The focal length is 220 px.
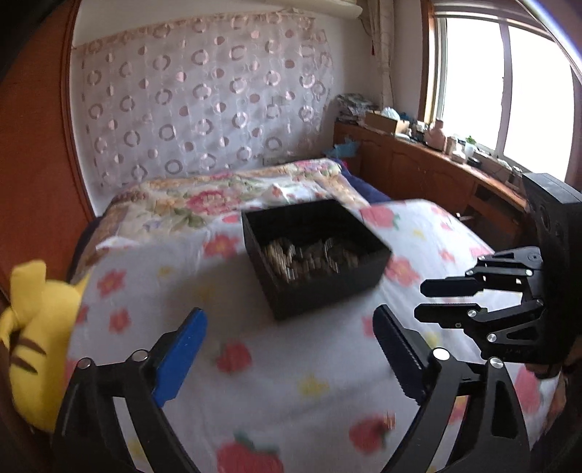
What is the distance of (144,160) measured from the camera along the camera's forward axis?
5.018 ft

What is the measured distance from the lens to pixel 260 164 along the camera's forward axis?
2.022 metres

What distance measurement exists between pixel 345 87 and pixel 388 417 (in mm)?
2471

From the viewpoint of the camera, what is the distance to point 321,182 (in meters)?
1.165

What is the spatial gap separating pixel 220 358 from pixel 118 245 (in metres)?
0.680

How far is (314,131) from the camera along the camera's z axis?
1.966 metres

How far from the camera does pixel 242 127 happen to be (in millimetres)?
1738

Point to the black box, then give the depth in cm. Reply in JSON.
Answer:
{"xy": [313, 251], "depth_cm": 25.6}

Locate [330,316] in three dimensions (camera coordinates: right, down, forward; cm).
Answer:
(3.9, 6.9, 21.6)

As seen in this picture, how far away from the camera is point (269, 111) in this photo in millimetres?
1729

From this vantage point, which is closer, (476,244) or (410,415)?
(410,415)

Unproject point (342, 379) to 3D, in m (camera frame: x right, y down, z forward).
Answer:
(0.043, 0.112, 0.163)

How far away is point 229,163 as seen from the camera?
74.73 inches

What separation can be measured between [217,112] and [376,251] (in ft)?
6.237

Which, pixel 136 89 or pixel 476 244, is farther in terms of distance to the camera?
pixel 136 89

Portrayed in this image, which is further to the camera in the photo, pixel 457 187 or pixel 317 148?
pixel 317 148

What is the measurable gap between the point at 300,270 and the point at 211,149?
1891mm

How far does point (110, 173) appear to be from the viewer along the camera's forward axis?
1422 mm
